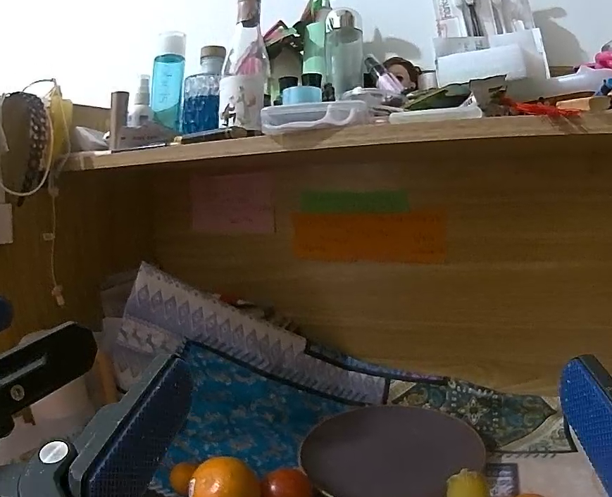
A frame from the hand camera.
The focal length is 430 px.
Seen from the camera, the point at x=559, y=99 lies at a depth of 29.2 cm.
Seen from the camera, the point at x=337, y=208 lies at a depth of 56.9 cm.
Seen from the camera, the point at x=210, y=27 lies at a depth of 63.5 cm.
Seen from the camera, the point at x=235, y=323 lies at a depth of 51.2 cm.
